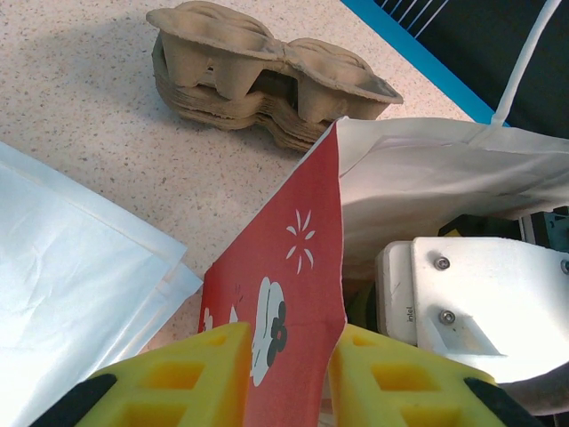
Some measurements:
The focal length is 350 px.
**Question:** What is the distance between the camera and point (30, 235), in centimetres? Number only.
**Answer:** 24.6

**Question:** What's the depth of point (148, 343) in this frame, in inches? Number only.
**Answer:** 11.6

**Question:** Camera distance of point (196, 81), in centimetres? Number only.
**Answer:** 27.9

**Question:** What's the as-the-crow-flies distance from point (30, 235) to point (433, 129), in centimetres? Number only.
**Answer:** 27.0

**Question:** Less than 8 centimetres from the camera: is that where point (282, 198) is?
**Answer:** No

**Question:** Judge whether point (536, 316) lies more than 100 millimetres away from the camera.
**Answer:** Yes

